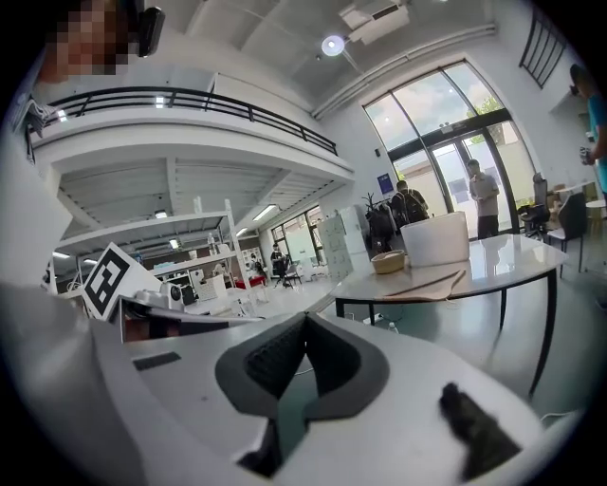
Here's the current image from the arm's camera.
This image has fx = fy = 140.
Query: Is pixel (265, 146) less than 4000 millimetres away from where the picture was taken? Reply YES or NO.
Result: YES
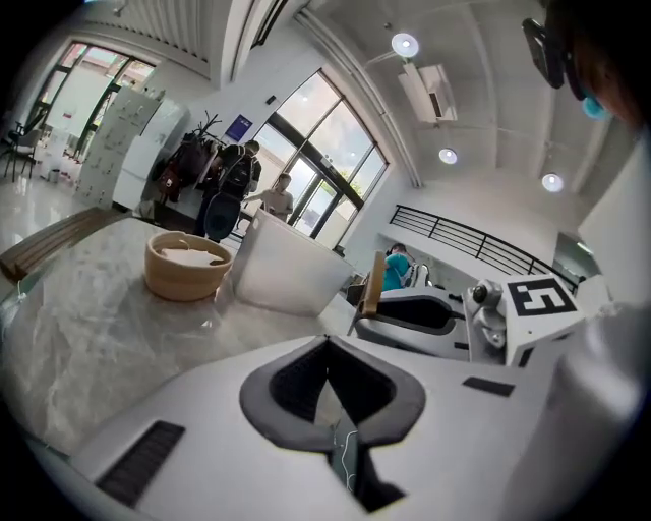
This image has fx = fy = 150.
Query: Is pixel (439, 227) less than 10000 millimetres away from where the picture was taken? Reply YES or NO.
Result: YES
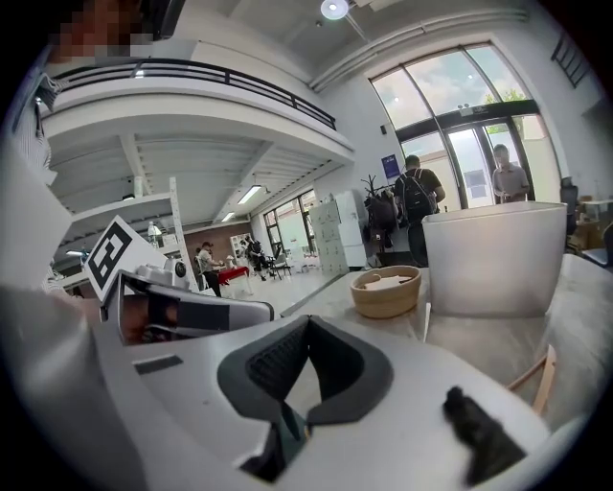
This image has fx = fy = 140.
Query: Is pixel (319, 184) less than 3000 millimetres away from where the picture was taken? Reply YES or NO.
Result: NO
